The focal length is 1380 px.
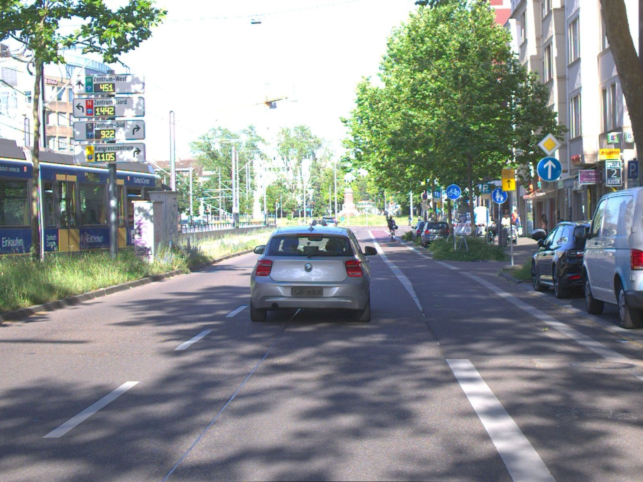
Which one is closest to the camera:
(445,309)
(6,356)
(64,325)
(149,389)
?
(149,389)

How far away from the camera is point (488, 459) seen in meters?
8.76

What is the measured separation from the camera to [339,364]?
14329mm

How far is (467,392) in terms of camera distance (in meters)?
12.1

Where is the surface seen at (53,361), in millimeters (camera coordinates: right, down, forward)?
(-2841, 1270, 14635)

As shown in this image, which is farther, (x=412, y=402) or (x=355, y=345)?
(x=355, y=345)

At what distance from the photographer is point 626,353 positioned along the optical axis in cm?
1554

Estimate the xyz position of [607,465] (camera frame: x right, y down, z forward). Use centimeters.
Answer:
(176, 138, 849)

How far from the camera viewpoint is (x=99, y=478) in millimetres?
8038

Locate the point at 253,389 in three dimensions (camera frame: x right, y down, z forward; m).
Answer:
(-0.60, 1.31, 12.24)

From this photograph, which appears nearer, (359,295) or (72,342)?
(72,342)

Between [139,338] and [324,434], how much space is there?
25.5 feet

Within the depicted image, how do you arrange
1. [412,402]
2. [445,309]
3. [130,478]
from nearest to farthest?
[130,478] → [412,402] → [445,309]

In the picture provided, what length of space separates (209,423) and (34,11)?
19876mm

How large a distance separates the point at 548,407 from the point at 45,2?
2036cm

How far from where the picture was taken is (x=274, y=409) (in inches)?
428

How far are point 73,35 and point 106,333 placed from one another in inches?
465

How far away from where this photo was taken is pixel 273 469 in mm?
8302

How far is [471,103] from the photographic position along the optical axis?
2125 inches

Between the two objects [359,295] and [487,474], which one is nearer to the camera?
[487,474]

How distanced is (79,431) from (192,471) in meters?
1.83

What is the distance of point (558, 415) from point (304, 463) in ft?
9.62

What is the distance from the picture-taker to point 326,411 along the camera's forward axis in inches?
428
